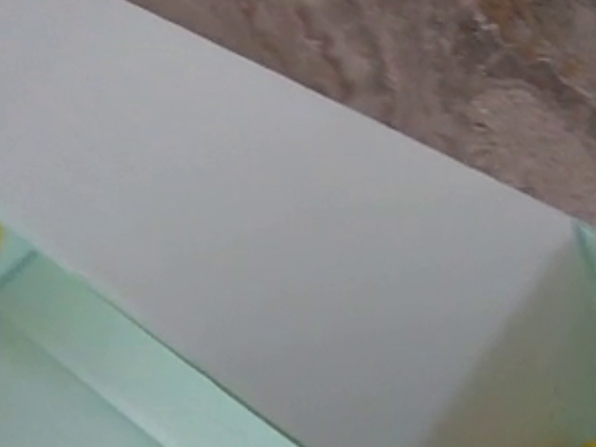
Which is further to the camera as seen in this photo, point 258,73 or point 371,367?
point 258,73

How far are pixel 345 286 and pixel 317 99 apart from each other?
0.093ft

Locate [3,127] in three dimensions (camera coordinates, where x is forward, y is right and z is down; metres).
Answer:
(0.109, -0.039, -0.013)

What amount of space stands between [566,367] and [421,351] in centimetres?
2.1

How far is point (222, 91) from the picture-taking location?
0.354 feet

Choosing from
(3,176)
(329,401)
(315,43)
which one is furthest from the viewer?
(315,43)

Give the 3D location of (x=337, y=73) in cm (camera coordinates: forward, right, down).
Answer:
(29.2, 1.5, -5.6)

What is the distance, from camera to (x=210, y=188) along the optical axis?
99 mm

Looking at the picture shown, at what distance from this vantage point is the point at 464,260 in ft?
0.301

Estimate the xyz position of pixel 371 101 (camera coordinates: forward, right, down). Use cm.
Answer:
(28.6, 2.7, -4.5)

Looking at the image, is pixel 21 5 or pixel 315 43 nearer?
pixel 21 5

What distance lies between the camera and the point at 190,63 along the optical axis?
11.0cm

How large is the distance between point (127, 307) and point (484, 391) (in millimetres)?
41

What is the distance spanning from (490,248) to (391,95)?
0.199 meters

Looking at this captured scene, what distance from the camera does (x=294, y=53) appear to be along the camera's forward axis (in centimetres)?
29.8

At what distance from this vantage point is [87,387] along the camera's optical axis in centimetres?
20.1

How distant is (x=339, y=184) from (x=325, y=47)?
0.207 metres

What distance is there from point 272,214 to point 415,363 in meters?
0.025

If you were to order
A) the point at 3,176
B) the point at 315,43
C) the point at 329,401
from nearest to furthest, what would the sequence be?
1. the point at 329,401
2. the point at 3,176
3. the point at 315,43

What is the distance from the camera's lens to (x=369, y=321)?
88mm

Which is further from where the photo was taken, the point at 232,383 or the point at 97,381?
the point at 97,381

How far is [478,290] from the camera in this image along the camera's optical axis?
9.0cm

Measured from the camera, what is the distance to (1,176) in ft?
0.343
